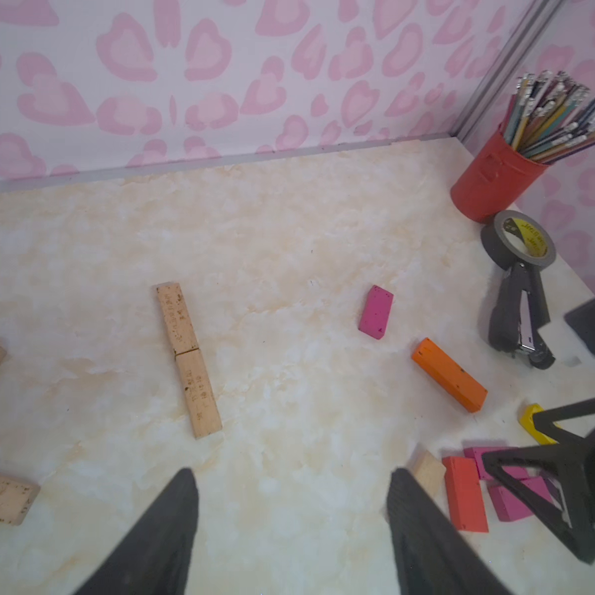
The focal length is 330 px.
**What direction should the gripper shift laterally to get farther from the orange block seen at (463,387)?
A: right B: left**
B

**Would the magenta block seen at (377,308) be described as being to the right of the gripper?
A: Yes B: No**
A

